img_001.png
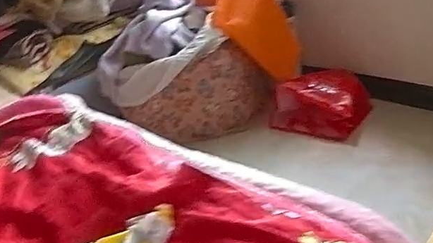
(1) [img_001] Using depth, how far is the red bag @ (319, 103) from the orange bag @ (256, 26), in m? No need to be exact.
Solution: It's about 0.4 m.
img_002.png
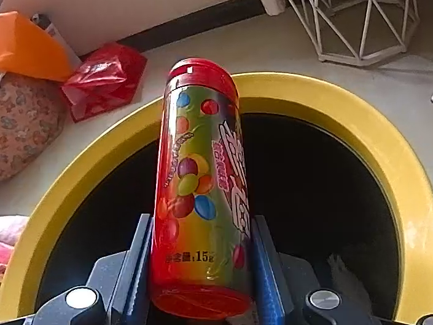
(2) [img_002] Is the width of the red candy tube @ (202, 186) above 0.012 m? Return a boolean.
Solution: true
